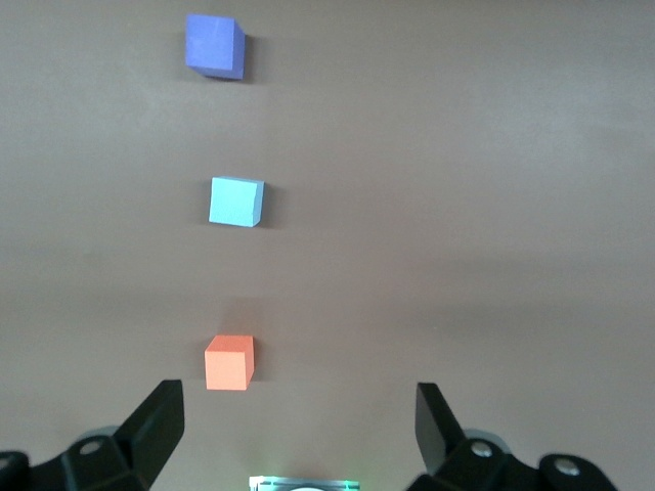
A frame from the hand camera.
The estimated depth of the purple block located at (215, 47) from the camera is 491 millimeters.
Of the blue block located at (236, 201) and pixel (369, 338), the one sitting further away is pixel (369, 338).
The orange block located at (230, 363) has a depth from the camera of 587 millimeters.
